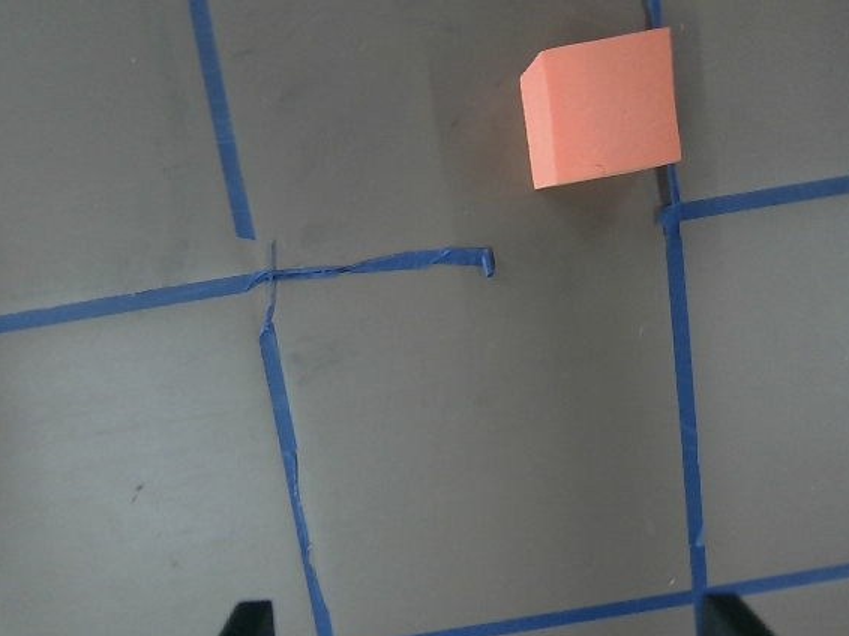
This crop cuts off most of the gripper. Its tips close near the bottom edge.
Operator: For the fingertips, which is closer: the orange block or the blue tape at pixel column 215, row 96?
Robot: The orange block, it's closer.
